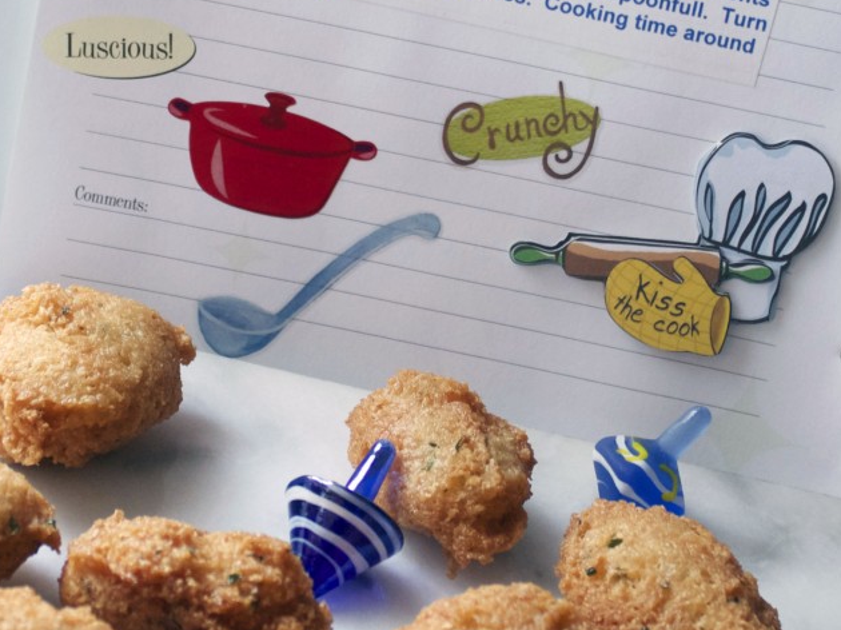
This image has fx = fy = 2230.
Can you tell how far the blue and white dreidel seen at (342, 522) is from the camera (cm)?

42.7 cm

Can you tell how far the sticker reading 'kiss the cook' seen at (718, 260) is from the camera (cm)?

49.5 cm

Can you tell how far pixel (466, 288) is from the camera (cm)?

50.0 cm

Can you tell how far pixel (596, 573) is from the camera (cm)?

43.6 cm

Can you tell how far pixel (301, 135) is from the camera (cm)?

49.3 cm

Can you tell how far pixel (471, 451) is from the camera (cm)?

45.1 cm

